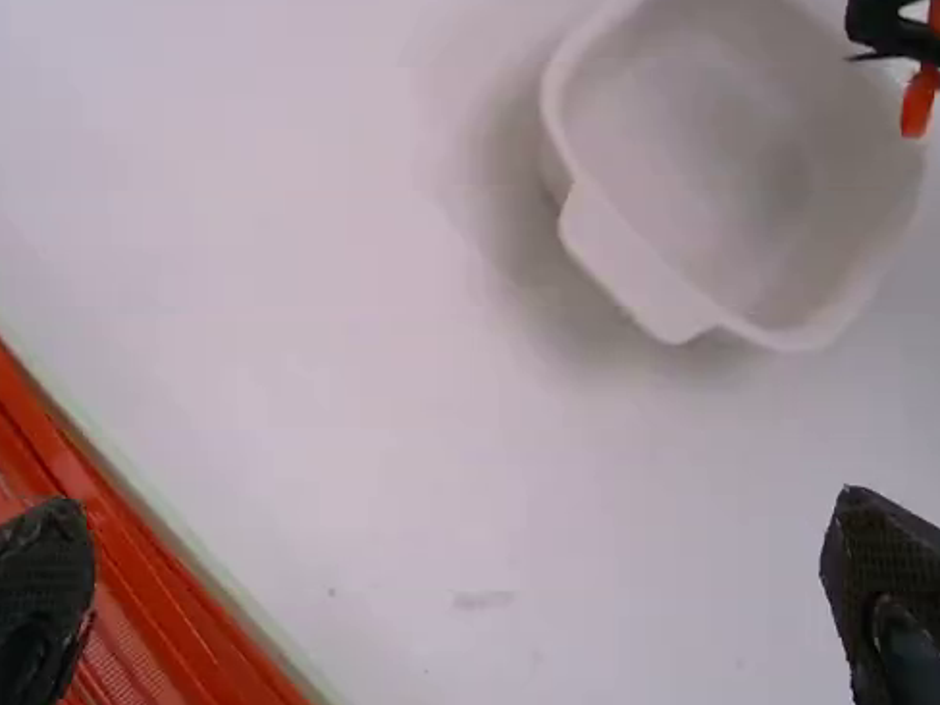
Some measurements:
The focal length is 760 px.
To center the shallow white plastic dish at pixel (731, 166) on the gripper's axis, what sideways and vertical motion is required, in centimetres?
The gripper should go 12.3 centimeters to the right and 3.9 centimeters down.
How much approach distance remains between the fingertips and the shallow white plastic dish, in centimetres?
Estimated 25.3 centimeters.
